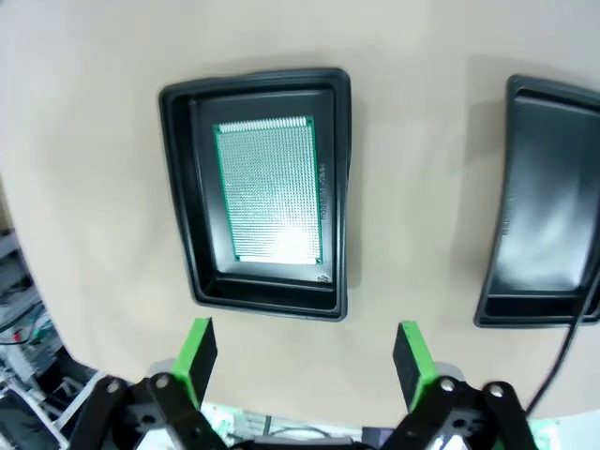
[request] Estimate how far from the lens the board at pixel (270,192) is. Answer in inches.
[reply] Depth: 10.4 inches.
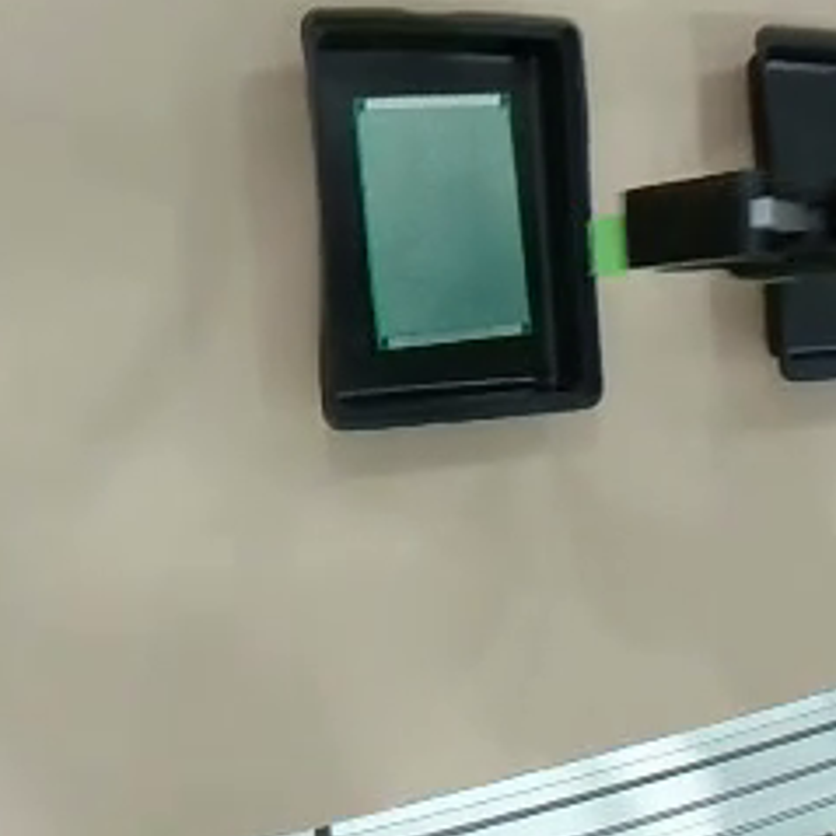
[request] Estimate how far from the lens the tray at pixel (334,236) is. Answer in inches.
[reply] Depth: 22.7 inches.
